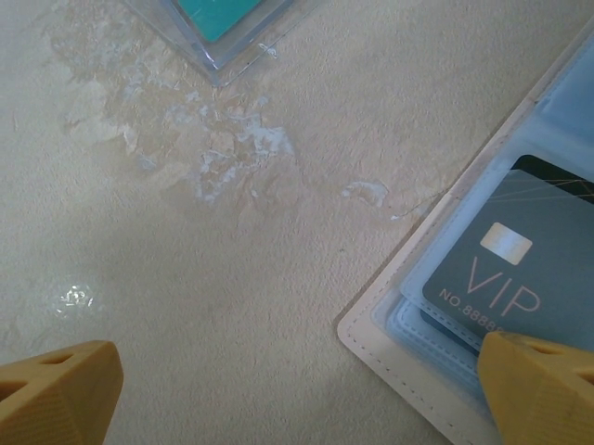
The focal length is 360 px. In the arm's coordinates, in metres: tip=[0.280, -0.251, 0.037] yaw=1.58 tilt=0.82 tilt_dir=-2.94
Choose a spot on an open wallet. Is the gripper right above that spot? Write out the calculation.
Open wallet: at (366, 332)
Spot straight below the gripper: (309, 351)
Error right in the image ≈ 0.018 m
Error up in the image ≈ 0.006 m
Image right, in the arm's axes = (cos(yaw), sin(yaw)) = (cos(1.58), sin(1.58)) = (-0.009, 1.000)
Image up, in the arm's axes = (-sin(yaw), cos(yaw)) = (-1.000, -0.009)
Move = error right × image right + error up × image up = 0.018 × (-0.009, 1.000) + 0.006 × (-1.000, -0.009) = (-0.006, 0.018) m
Goal = tip + move = (0.280, -0.251) + (-0.006, 0.018) = (0.274, -0.233) m
Length of the move = √((-0.006)² + 0.018²) = 0.019 m
Lined up (within 0.02 m)? 0.019 < 0.02, so yes
